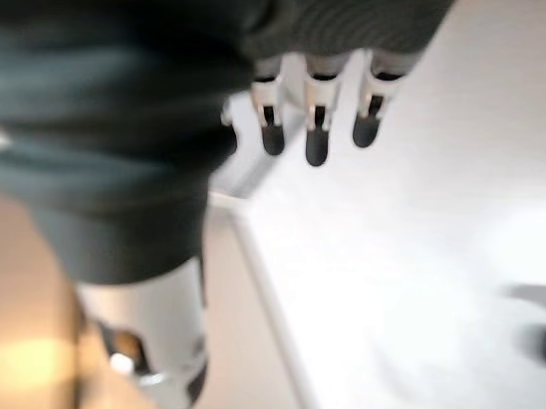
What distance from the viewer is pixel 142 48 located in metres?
0.047

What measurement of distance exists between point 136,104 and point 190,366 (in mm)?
170

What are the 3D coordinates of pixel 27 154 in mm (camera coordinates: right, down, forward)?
(-45, -9, 59)

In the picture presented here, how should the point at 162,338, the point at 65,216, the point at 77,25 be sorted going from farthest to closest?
1. the point at 162,338
2. the point at 65,216
3. the point at 77,25

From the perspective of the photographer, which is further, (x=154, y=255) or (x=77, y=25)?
(x=154, y=255)

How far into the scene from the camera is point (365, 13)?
62mm

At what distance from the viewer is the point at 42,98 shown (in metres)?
0.048

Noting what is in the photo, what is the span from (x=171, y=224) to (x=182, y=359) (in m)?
0.125

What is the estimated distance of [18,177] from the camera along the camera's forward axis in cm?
6.1

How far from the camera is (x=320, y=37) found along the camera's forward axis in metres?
0.065

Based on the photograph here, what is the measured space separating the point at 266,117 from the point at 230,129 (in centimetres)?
13.6

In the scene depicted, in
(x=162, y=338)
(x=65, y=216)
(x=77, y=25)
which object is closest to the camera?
(x=77, y=25)

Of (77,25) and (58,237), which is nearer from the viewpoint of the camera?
(77,25)

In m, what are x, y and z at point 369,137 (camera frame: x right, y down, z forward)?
(0.052, -0.036, 0.174)

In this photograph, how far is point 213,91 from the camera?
0.057m

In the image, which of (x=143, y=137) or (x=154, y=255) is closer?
(x=143, y=137)

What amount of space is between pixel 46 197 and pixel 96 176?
1.2cm

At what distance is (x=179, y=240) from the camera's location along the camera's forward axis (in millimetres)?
83

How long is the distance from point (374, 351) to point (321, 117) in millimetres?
756

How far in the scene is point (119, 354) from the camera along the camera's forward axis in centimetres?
15.0

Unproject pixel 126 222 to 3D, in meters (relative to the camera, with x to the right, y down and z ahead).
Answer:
(-0.033, 0.004, 0.070)

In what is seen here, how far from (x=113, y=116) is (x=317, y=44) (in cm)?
4.2

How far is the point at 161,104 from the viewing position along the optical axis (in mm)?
53
